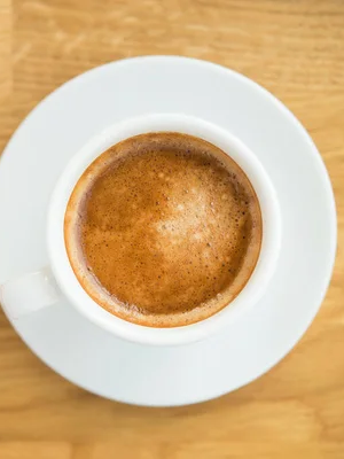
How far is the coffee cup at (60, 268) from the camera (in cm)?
42.8
